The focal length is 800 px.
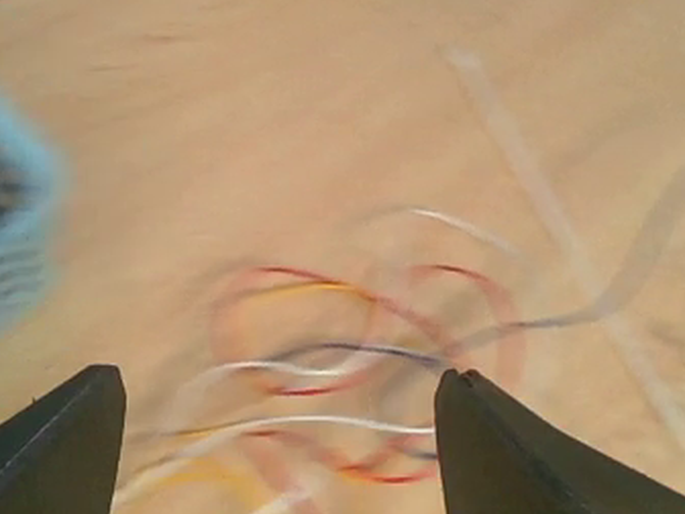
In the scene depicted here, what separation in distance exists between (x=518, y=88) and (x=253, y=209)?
0.555 ft

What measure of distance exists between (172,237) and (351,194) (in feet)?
0.300

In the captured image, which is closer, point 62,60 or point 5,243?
point 5,243

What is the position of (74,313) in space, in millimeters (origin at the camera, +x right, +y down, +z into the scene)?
(-118, 24, 341)

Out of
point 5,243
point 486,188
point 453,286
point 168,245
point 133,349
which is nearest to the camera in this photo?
point 5,243

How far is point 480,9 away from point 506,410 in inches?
15.54

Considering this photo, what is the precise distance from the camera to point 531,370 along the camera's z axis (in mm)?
378

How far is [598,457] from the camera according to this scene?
0.100m

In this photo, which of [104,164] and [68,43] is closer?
[104,164]

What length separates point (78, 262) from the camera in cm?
35.2

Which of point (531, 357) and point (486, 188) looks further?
point (486, 188)

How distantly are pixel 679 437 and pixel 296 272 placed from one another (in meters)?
0.193

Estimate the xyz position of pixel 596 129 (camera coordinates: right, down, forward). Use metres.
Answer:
(0.137, -0.069, 0.451)

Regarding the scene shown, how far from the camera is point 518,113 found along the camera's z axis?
1.458 ft

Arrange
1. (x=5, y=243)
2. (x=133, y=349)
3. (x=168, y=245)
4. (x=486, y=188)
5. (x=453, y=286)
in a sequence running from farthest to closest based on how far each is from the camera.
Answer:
1. (x=486, y=188)
2. (x=453, y=286)
3. (x=168, y=245)
4. (x=133, y=349)
5. (x=5, y=243)

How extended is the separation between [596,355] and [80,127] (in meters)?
0.270

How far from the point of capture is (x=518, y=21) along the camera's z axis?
0.475m

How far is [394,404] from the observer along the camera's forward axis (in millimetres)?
356

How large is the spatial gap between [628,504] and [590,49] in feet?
1.417

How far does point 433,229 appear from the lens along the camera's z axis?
0.401m

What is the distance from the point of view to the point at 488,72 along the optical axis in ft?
1.486

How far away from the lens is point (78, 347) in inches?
13.20

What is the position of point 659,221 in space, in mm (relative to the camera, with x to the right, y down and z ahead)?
(164, -18, 432)
